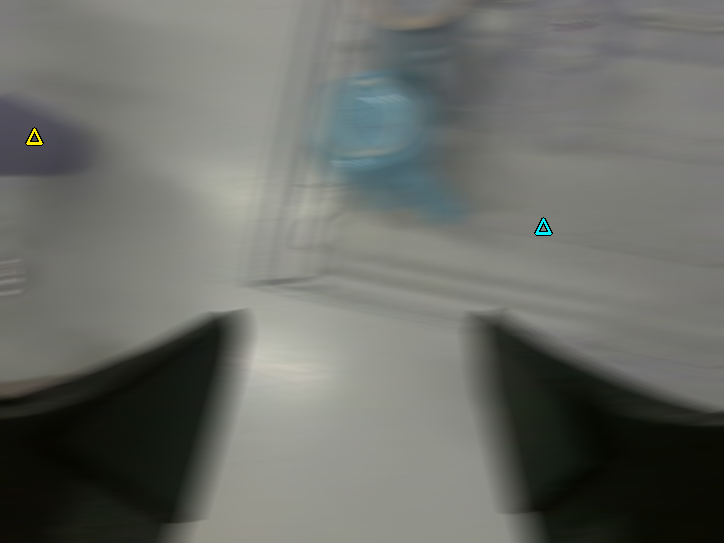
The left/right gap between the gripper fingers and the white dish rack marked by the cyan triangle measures 159 mm to the right.
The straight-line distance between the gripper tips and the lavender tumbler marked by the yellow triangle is 439 mm.
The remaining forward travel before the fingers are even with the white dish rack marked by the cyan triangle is 204 mm.
